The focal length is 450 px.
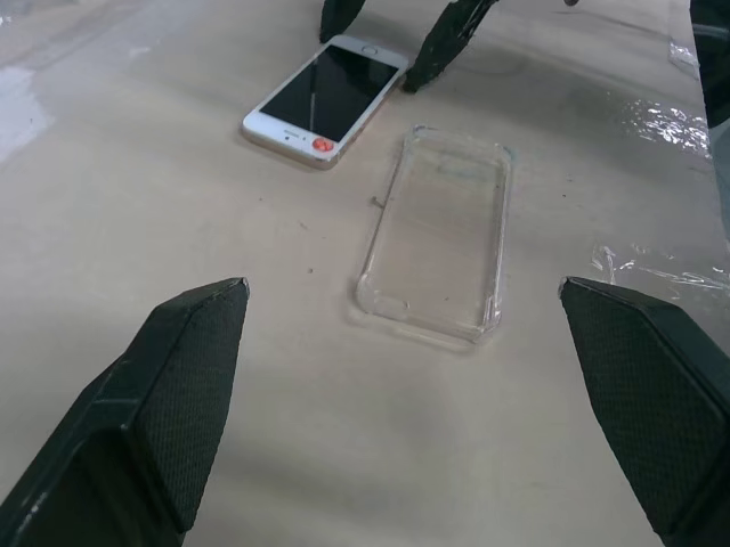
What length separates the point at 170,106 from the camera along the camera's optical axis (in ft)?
0.777

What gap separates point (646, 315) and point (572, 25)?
1.223 ft

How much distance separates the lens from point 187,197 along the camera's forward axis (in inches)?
7.95

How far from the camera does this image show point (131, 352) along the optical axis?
0.065 m

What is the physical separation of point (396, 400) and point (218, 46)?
0.242 meters

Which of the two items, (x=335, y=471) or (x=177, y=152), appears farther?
(x=177, y=152)

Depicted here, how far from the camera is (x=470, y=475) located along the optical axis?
143mm

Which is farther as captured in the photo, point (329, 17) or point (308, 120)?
point (329, 17)

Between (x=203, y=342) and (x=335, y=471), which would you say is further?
(x=335, y=471)

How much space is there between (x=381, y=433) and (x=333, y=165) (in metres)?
0.139

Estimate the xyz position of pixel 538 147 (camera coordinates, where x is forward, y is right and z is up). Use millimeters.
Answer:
(259, 101, 75)

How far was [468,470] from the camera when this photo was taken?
0.144 meters

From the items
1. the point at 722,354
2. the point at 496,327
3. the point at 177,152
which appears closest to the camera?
the point at 722,354

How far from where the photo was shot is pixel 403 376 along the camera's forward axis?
0.539ft

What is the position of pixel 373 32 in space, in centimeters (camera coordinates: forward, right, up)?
(31.3, 0.6, 17.2)

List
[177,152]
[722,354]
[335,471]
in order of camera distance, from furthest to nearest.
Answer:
[177,152] → [335,471] → [722,354]

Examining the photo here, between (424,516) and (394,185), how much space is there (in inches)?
6.01

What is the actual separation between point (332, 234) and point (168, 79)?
0.140 m

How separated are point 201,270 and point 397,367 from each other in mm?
87

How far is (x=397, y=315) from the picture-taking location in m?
0.181

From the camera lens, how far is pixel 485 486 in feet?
0.464

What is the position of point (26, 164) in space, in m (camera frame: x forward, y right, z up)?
(0.201, -0.153, 0.051)

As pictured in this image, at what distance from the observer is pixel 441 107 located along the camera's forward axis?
272 mm
